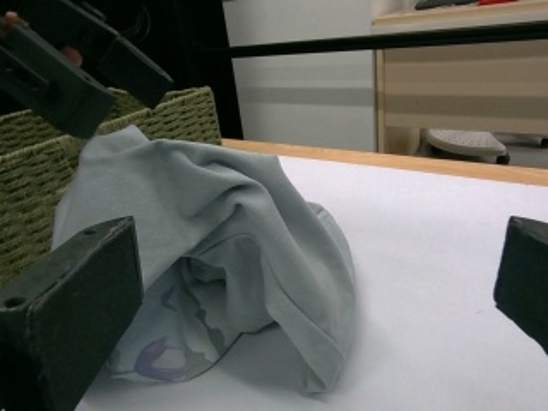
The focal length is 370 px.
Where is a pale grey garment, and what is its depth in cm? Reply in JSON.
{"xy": [247, 261], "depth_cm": 24.3}
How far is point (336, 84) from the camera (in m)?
1.615
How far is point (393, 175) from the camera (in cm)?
46.8
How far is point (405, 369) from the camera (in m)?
0.228
